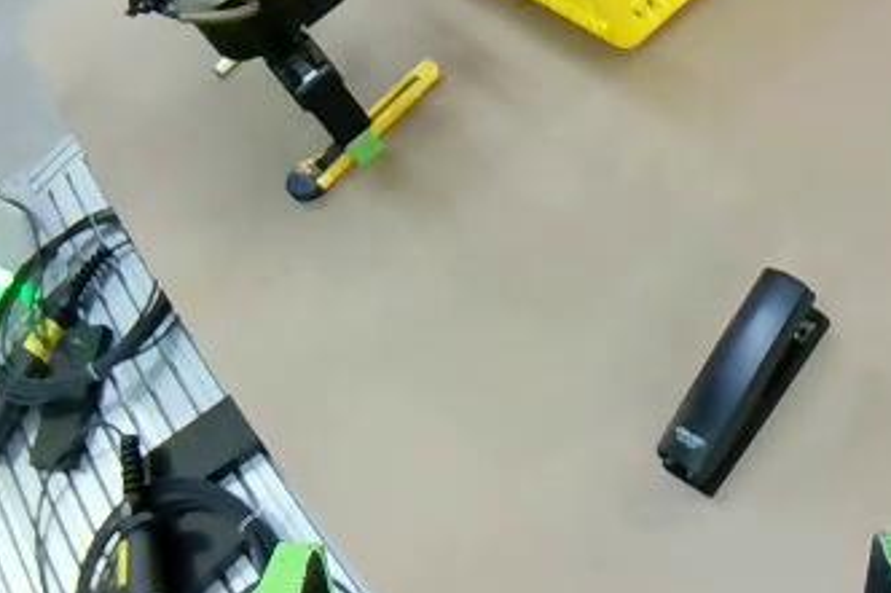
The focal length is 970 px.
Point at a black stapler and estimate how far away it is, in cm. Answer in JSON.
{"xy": [779, 326], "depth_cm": 48.3}
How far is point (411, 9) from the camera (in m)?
0.78
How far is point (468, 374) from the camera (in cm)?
58.1
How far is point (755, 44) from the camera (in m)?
0.65
